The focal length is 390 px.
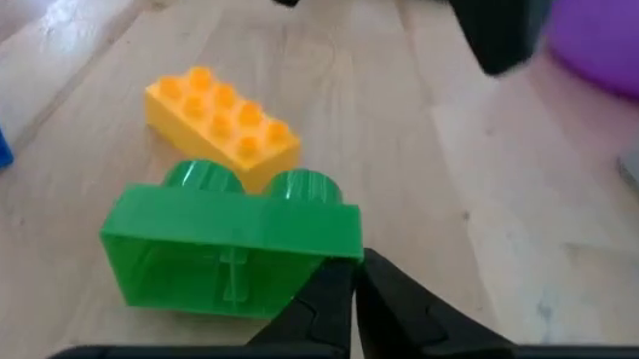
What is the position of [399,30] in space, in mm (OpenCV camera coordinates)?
(65, -120, 324)

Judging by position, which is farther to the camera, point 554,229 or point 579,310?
point 554,229

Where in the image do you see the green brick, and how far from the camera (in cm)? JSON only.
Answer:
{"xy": [231, 245], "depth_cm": 9.4}

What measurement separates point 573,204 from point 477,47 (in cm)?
15.0

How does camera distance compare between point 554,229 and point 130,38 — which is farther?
point 130,38

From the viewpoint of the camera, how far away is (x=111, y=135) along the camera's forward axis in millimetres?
168

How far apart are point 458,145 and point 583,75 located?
0.192 meters

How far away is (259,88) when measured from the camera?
0.219 metres

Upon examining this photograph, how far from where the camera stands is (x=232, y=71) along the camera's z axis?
0.225 metres

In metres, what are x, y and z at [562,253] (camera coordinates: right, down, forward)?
(0.109, 0.033, 0.176)

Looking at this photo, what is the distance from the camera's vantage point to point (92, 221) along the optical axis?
0.135 m

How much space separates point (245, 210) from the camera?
0.101 meters

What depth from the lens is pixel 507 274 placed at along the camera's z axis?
0.526 feet

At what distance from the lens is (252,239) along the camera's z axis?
95 millimetres

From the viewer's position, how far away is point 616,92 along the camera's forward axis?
1.057 ft

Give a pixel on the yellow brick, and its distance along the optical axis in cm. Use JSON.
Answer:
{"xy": [220, 120], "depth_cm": 15.5}

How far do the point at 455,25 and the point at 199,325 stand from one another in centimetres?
34.4

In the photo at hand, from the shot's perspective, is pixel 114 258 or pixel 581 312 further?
pixel 581 312

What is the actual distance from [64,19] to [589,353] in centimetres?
28.1
